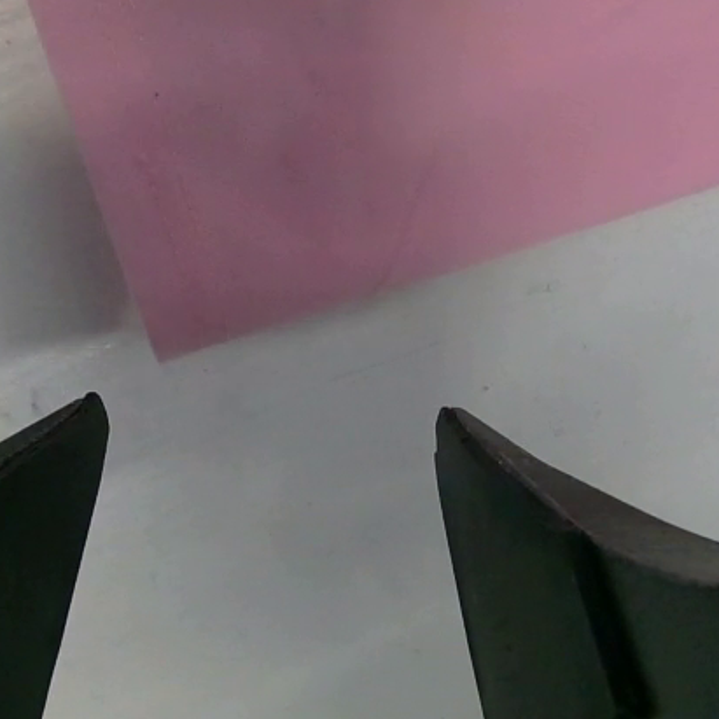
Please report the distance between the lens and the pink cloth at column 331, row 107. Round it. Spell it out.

sixteen centimetres

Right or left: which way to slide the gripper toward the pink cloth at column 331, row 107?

right

